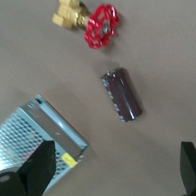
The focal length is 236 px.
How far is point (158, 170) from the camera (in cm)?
31.7
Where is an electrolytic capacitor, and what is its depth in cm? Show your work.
Position in the image: (122, 94)
Edges: (111, 70), (135, 119)
Size in the image = √((135 - 111)² + (119 - 70)²) = 55 px
Actual size ≈ 6.6 cm
Depth = focal length · actual size / size in the image = 236 · 6.6 / 55 = 28.3 cm
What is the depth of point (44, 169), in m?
0.135
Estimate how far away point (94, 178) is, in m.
0.332
